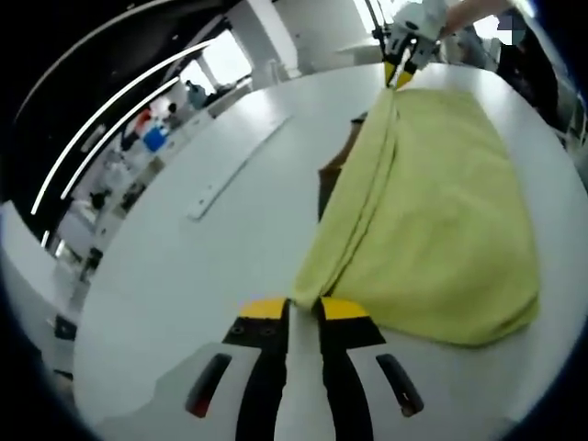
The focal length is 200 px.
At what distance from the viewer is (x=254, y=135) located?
1.226 ft

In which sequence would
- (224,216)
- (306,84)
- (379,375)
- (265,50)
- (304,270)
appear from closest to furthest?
(379,375) < (304,270) < (224,216) < (306,84) < (265,50)

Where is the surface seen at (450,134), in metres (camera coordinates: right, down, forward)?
(0.172, -0.095, 0.162)

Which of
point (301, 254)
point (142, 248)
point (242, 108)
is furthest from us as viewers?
point (242, 108)

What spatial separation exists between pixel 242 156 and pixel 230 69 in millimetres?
5284

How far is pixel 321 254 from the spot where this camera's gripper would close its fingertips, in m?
0.03

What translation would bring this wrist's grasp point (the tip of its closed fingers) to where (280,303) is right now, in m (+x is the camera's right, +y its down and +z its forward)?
(-0.009, -0.001, -0.022)

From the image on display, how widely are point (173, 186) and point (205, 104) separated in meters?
2.36

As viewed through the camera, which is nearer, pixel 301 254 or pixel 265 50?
pixel 301 254

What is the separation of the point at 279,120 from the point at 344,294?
36.7 cm

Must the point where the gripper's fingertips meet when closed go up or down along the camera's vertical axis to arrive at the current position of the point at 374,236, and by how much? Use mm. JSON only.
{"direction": "up", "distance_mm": 37}

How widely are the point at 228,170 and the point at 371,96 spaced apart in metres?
0.30

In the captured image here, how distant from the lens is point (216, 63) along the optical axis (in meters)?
3.62

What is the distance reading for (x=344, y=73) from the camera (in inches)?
19.97

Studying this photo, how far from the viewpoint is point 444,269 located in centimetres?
9.4

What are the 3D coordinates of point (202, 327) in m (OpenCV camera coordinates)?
(-0.091, 0.102, 0.141)

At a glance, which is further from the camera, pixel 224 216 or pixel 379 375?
pixel 224 216

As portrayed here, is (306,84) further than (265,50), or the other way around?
(265,50)

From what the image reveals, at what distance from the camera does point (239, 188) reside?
25.9 centimetres

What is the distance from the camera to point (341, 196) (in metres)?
0.15

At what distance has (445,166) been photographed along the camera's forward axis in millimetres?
141

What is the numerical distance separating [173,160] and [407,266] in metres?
0.83

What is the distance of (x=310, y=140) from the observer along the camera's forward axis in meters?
0.27

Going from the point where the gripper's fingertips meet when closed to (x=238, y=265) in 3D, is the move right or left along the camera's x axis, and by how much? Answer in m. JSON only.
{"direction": "left", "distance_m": 0.057}

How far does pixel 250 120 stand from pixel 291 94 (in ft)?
0.54

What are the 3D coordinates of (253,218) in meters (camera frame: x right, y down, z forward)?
(-0.053, 0.002, 0.207)

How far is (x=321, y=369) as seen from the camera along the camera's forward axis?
0.09 meters
